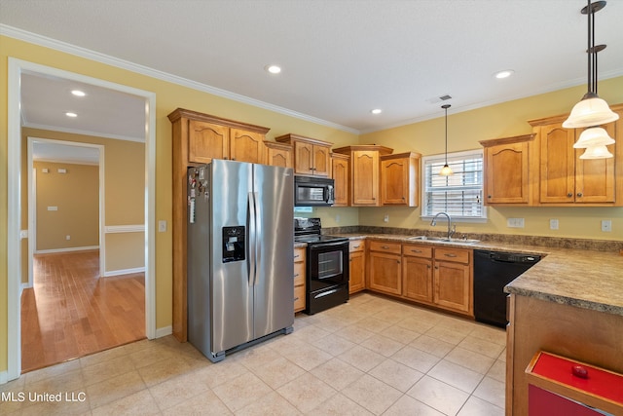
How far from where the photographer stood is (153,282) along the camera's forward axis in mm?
2945

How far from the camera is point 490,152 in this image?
3479mm

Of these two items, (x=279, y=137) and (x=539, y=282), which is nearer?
(x=539, y=282)

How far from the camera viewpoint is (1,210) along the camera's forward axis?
88.4 inches

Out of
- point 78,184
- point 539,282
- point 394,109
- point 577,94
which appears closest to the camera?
point 539,282

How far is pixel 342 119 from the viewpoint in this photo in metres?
4.62

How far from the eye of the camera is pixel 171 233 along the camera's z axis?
10.1 feet

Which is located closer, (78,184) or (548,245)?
(548,245)

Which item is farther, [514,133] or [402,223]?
[402,223]

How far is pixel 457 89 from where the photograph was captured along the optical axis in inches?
133

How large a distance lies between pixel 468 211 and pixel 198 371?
376 centimetres

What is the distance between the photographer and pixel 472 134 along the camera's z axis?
155 inches

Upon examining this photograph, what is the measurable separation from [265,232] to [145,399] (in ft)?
5.15

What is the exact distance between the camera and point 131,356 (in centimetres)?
261

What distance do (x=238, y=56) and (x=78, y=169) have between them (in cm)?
872

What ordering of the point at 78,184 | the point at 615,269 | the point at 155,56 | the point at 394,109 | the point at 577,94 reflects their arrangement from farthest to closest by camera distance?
the point at 78,184 → the point at 394,109 → the point at 577,94 → the point at 155,56 → the point at 615,269

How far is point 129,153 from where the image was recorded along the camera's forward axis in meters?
5.71

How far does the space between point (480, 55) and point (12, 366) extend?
15.4 ft

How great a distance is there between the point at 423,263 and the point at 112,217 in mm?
5654

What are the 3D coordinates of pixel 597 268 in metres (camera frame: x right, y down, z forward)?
(2.00, 0.42, 2.00)

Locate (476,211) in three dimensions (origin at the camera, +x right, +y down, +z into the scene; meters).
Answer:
(2.25, 0.05, 3.92)

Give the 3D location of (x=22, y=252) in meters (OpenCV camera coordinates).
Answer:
(-4.78, 0.74, 4.75)

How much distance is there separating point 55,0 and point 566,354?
12.1 ft
